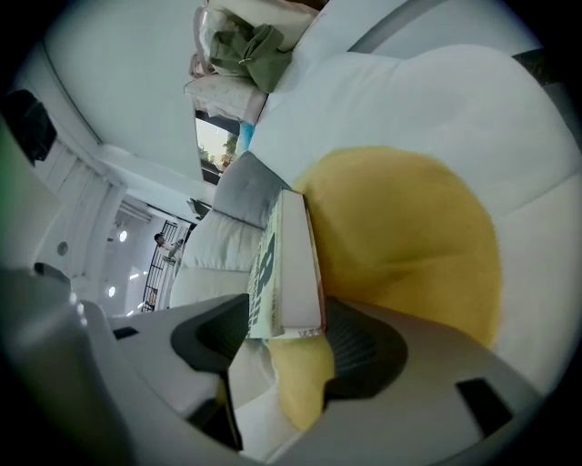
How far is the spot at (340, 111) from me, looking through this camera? approx. 14.7 centimetres
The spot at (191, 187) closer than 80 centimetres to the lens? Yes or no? no
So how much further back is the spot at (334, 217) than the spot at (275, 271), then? approx. 2.4 centimetres
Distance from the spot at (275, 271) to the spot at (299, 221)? approx. 5.1 centimetres
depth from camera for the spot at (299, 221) approx. 12.5 centimetres
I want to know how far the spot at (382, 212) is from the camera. approx. 8.9 centimetres
